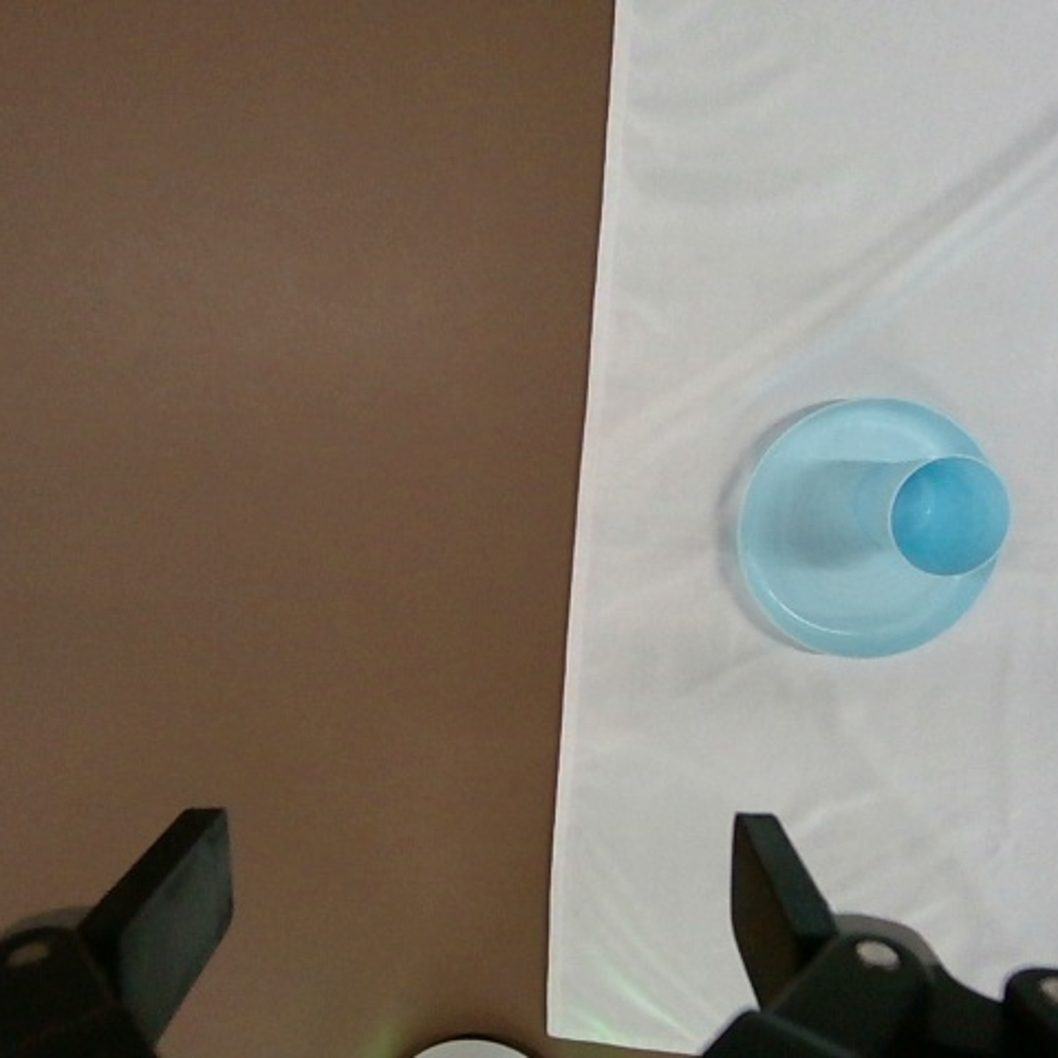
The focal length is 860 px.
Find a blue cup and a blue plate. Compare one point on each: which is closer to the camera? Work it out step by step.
Blue cup: pixel (953, 510), depth ≈ 55.4 cm
Blue plate: pixel (816, 580), depth ≈ 61.2 cm
Depths: 55.4 < 61.2
Closer to the camera: blue cup
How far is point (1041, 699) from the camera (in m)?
0.626
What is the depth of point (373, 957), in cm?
67.4
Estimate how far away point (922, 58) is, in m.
0.559
